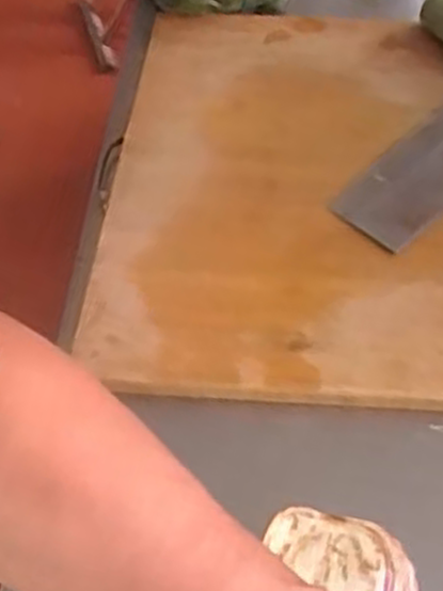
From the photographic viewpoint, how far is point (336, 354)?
0.712 metres

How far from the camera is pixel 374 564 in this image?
22.19 inches

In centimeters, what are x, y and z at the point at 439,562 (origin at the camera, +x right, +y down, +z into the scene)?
(17.5, 21.5, 65.8)

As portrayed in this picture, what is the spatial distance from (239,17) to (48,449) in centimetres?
76.7

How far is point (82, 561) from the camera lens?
1.161 feet

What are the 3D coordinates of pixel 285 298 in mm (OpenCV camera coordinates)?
(57, 3, 748)

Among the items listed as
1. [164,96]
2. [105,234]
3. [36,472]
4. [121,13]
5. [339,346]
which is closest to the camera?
[36,472]

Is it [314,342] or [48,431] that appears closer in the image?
[48,431]

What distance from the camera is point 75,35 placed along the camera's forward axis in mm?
2454

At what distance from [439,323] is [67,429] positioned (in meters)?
0.448

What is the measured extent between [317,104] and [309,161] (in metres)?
0.086

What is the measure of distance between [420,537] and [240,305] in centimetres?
24.8

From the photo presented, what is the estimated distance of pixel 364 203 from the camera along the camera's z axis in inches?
31.58

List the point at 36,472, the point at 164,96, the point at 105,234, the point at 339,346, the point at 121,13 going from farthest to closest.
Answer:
1. the point at 121,13
2. the point at 164,96
3. the point at 105,234
4. the point at 339,346
5. the point at 36,472

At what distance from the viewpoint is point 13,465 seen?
0.350 m

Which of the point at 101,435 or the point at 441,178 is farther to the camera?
the point at 441,178

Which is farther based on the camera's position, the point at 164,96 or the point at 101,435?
the point at 164,96

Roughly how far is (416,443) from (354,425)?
0.054 m

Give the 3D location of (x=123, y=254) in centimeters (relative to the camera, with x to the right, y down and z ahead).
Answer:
(-8.9, -3.7, 78.7)

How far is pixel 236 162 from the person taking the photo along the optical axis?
0.852 m

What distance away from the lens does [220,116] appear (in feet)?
2.944

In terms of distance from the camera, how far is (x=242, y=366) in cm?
71.0

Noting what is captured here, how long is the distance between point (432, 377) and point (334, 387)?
0.082 m
